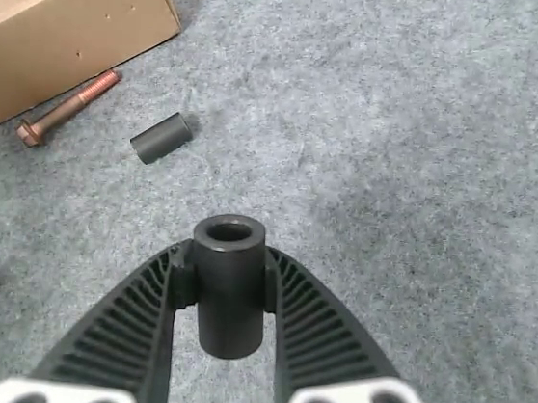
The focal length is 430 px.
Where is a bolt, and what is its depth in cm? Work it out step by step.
Position in the image: (30, 133)
Edge pixels: (21, 138), (116, 82)
Span in pixels = √((116 - 21)² + (138 - 82)²) = 110 px
Physical span ≈ 7.1 cm
Distance = focal length × physical span / span in pixels = 430 × 7.1 / 110 = 27.8 cm
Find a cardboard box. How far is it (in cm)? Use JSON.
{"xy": [32, 24], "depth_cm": 25.4}
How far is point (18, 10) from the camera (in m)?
0.245
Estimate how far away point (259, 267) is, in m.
0.122
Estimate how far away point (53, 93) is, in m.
0.302
